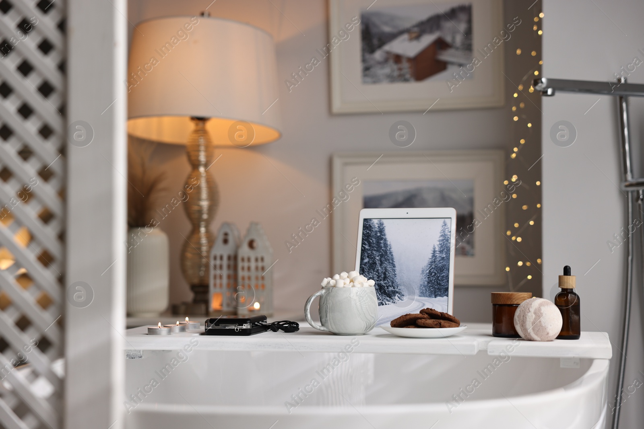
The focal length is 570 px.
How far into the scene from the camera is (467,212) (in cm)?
191

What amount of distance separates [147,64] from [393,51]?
82 centimetres

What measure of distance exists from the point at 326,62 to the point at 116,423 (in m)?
1.53

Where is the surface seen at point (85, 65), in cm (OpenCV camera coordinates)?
(-34, -22, 83)

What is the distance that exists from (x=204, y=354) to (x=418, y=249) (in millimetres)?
527

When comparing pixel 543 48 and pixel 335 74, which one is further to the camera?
pixel 335 74

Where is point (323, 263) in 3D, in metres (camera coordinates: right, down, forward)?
(0.00, 0.17, 2.02)

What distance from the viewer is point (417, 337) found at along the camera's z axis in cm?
101

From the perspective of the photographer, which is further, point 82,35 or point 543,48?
point 543,48

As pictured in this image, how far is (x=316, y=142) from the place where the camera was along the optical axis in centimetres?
204

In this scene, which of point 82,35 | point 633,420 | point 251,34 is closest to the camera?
point 82,35

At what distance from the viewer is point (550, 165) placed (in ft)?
5.01

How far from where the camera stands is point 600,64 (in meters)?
1.51

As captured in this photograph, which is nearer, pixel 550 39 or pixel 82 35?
pixel 82 35

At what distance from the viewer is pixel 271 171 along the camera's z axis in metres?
2.08

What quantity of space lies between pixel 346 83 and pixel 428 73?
0.92 feet

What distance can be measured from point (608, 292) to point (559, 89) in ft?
1.99

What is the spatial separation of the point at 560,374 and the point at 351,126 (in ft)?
4.07

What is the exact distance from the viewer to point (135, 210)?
6.44 ft

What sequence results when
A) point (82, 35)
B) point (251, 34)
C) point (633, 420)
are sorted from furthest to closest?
point (251, 34)
point (633, 420)
point (82, 35)

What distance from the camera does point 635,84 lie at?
4.12ft

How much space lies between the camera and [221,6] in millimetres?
2139

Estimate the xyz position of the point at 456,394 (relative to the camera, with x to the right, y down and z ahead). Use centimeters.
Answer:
(25, 34, 107)
